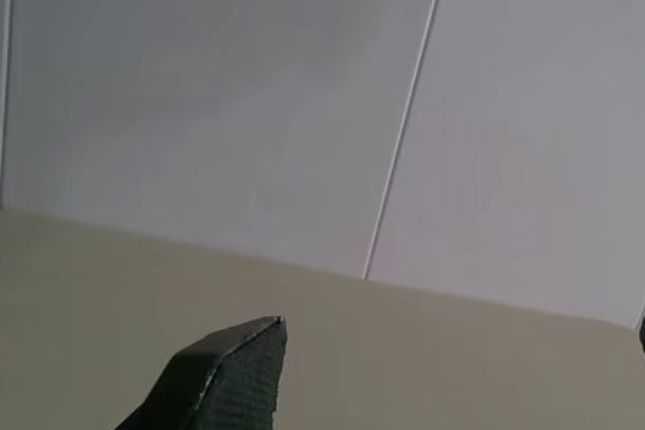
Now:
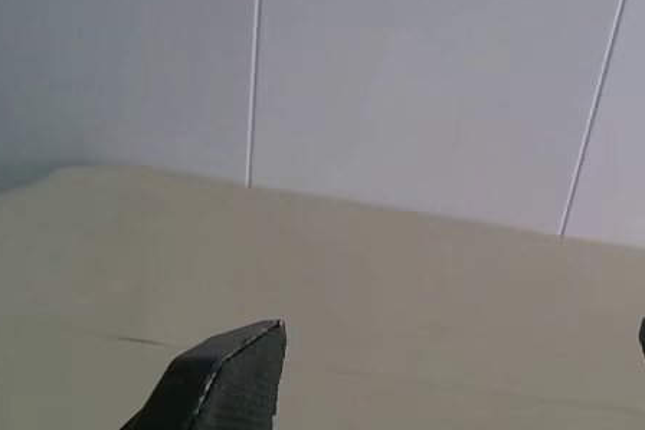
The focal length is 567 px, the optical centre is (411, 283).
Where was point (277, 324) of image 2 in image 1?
on the gripper
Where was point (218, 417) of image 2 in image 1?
on the gripper
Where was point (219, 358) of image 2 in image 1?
on the gripper
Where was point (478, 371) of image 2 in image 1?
out of view
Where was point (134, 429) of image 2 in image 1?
on the gripper
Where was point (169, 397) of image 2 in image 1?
on the gripper
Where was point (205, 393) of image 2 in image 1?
on the gripper
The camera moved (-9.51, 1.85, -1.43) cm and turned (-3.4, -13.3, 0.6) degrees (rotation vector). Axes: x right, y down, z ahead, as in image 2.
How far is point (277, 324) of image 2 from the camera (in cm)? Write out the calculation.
In image 1: it moves with the camera, so can't triangulate
Depth ~ 9.9 cm
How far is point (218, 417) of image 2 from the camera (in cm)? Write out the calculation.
In image 1: it moves with the camera, so can't triangulate
Depth ~ 7.2 cm
